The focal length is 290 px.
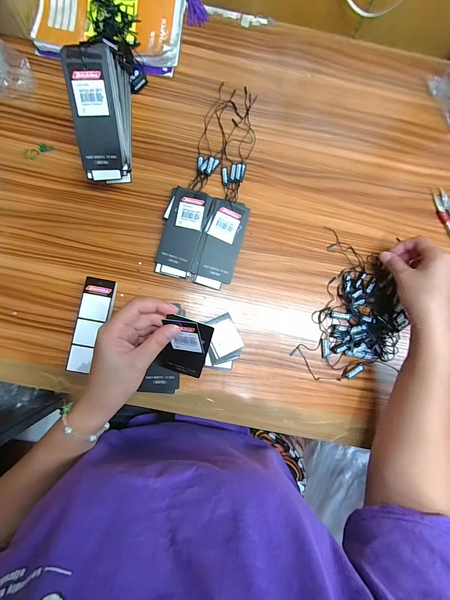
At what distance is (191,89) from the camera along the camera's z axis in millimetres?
428

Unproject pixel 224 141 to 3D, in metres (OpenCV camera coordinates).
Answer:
(-0.003, -0.235, 0.424)

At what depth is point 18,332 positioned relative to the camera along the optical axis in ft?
1.191

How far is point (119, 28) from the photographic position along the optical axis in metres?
0.406

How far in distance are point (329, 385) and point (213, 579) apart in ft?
0.902

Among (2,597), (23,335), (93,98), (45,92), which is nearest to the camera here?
(2,597)

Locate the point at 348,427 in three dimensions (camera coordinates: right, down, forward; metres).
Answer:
(0.166, 0.174, 0.399)

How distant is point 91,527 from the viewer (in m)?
0.197

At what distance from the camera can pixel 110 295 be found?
1.169 feet

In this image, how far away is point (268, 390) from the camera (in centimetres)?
39.4

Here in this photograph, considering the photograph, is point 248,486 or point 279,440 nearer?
point 248,486

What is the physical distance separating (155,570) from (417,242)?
430 millimetres

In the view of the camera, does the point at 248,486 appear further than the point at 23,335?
No

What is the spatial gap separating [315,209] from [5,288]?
0.448m

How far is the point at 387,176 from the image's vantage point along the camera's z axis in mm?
447

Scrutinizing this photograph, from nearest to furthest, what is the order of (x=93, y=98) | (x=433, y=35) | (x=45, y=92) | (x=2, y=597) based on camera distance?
(x=2, y=597) < (x=93, y=98) < (x=45, y=92) < (x=433, y=35)

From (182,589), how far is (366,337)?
337 mm

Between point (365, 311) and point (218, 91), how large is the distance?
1.283 ft

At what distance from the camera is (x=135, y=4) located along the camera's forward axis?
412 millimetres

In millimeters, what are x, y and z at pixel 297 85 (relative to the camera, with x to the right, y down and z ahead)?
(110, -328, 446)

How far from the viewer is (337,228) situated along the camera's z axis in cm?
43.0

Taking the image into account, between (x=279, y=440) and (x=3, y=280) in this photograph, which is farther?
(x=279, y=440)

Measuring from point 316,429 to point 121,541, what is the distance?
280 millimetres
